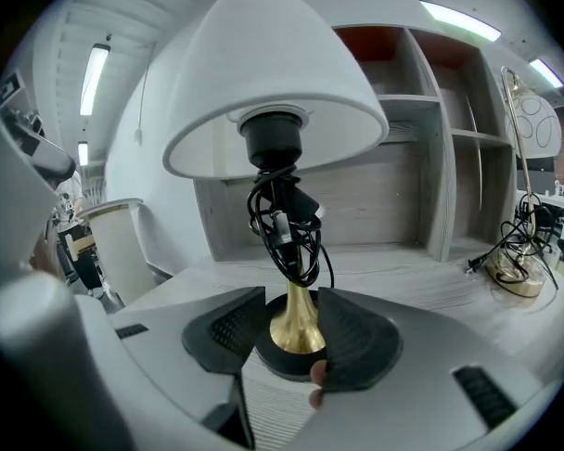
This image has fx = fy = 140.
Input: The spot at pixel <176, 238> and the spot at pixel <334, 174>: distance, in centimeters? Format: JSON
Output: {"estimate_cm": 97.9}
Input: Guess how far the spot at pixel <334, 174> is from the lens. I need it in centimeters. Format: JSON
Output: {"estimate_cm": 35.9}
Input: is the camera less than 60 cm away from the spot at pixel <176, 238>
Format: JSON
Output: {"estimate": false}
